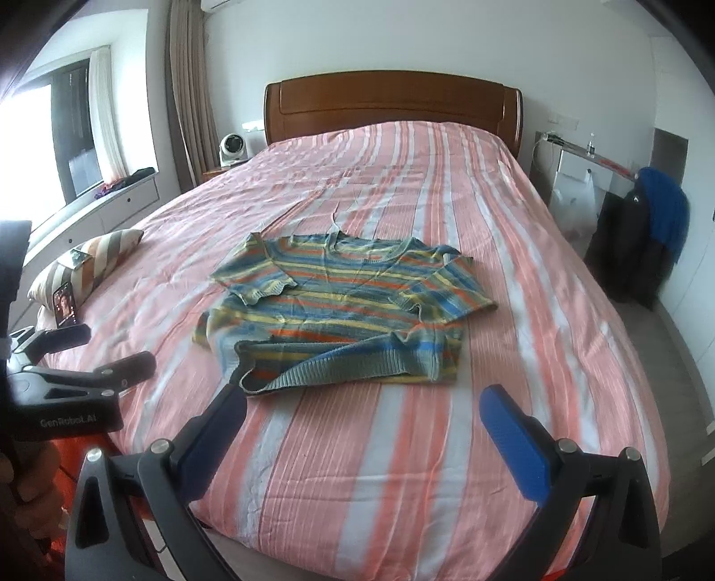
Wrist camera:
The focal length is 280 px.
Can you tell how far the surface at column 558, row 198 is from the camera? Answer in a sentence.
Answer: The camera sees the surface at column 558, row 198 at a depth of 120.3 centimetres.
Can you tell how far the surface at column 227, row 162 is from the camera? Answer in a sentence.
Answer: The camera sees the surface at column 227, row 162 at a depth of 185.0 centimetres.
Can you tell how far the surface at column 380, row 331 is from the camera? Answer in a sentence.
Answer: The camera sees the surface at column 380, row 331 at a depth of 35.2 centimetres.
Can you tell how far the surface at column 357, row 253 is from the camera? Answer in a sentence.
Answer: The camera sees the surface at column 357, row 253 at a depth of 53.7 centimetres.
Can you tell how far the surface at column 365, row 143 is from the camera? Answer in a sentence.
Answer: The camera sees the surface at column 365, row 143 at a depth of 140.2 centimetres.
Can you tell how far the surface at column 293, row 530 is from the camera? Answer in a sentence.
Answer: The camera sees the surface at column 293, row 530 at a depth of 19.7 centimetres.
